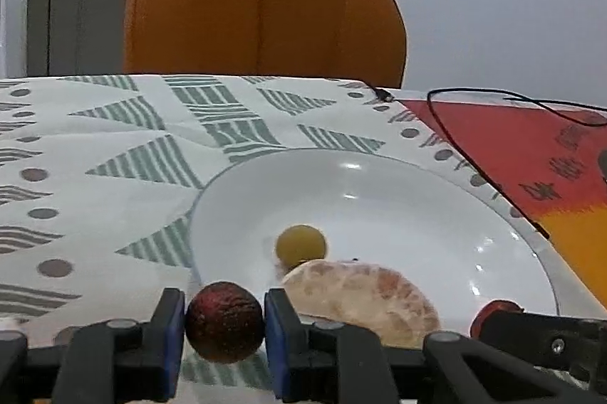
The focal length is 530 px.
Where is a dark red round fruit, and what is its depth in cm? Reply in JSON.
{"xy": [224, 321], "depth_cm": 13.4}
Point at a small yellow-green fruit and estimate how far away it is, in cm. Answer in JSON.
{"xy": [301, 245], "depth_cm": 28.5}
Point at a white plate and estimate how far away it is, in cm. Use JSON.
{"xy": [483, 220], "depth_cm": 31.1}
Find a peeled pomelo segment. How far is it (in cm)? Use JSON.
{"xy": [365, 302], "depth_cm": 25.6}
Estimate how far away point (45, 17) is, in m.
1.54
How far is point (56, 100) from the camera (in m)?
0.43
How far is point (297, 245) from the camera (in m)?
0.29
